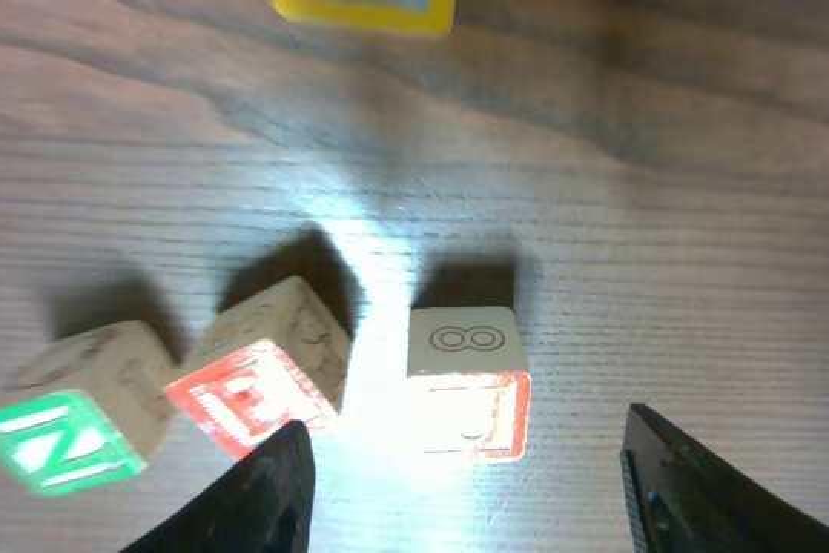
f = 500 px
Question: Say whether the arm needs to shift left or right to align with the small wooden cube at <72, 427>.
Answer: left

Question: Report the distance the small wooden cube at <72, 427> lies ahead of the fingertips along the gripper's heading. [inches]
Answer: 0.8

